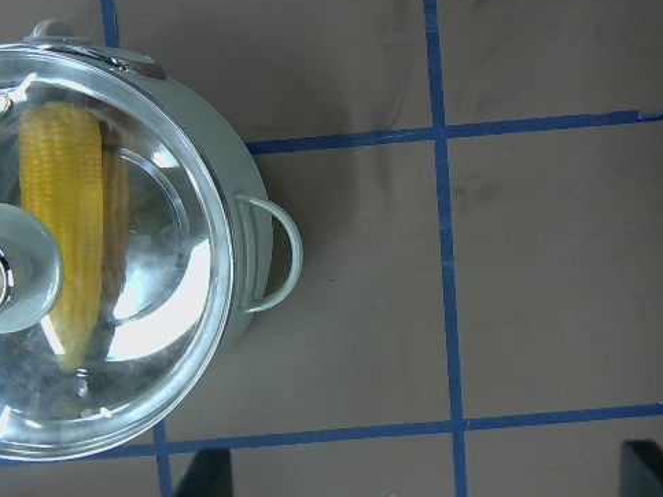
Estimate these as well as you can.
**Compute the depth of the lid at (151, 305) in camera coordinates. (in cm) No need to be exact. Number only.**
41

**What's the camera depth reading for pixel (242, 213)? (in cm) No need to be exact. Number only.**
40

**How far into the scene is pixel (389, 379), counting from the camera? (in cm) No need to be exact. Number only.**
52

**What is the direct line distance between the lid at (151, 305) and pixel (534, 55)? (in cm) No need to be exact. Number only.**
33

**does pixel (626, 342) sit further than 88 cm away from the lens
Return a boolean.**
false

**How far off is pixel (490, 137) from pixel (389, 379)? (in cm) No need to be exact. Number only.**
21

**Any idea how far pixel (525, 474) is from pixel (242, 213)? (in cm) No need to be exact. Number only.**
32

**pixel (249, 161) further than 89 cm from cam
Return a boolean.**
false

